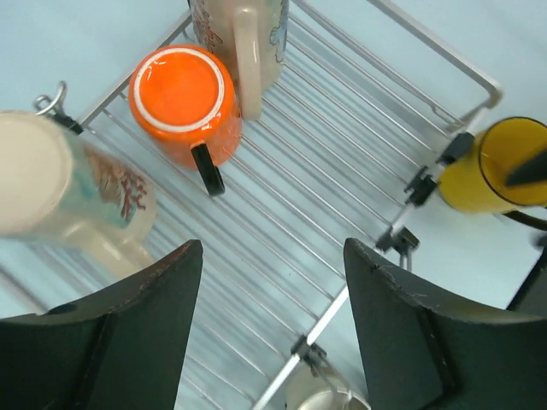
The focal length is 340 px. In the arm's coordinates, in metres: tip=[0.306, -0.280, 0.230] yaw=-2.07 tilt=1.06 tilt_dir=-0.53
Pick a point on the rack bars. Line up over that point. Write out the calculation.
Rack bars: pixel (342, 162)
Going straight down, the gripper lands at: (264, 259)
Gap right in the picture ≈ 0.090 m
Gap up in the picture ≈ 0.112 m
Picture right, in the arm's axes = (cos(yaw), sin(yaw)) = (cos(-2.07), sin(-2.07)) = (-0.479, -0.878)
Picture up, in the arm's axes = (-sin(yaw), cos(yaw)) = (0.878, -0.479)
Move = gap right × picture right + gap up × picture up = 0.090 × (-0.479, -0.878) + 0.112 × (0.878, -0.479) = (0.055, -0.133) m
New position = tip + move = (0.306, -0.280) + (0.055, -0.133) = (0.361, -0.413) m
Length of the move = √(0.055² + (-0.133)²) = 0.144 m
Lined up before moving (within 0.02 m)? 0.144 ≥ 0.02, so no
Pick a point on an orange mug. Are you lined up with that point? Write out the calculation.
Orange mug: pixel (184, 102)
Going straight down, the gripper lands at: (264, 259)
Gap right in the picture ≈ -0.066 m
Gap up in the picture ≈ 0.120 m
Picture right, in the arm's axes = (cos(yaw), sin(yaw)) = (cos(-2.07), sin(-2.07)) = (-0.479, -0.878)
Picture up, in the arm's axes = (-sin(yaw), cos(yaw)) = (0.878, -0.479)
Move = gap right × picture right + gap up × picture up = -0.066 × (-0.479, -0.878) + 0.120 × (0.878, -0.479) = (0.137, 0.000) m
New position = tip + move = (0.306, -0.280) + (0.137, 0.000) = (0.443, -0.280) m
Length of the move = √(0.137² + 0.000²) = 0.137 m
Lined up (within 0.02 m)? 0.137 ≥ 0.02, so no
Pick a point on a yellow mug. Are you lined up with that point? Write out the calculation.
Yellow mug: pixel (491, 166)
Going straight down, the gripper lands at: (264, 259)
Gap right in the picture ≈ 0.229 m
Gap up in the picture ≈ 0.090 m
Picture right, in the arm's axes = (cos(yaw), sin(yaw)) = (cos(-2.07), sin(-2.07)) = (-0.479, -0.878)
Picture up, in the arm's axes = (-sin(yaw), cos(yaw)) = (0.878, -0.479)
Move = gap right × picture right + gap up × picture up = 0.229 × (-0.479, -0.878) + 0.090 × (0.878, -0.479) = (-0.031, -0.244) m
New position = tip + move = (0.306, -0.280) + (-0.031, -0.244) = (0.275, -0.524) m
Length of the move = √((-0.031)² + (-0.244)²) = 0.246 m
Lined up (within 0.02 m)? 0.246 ≥ 0.02, so no
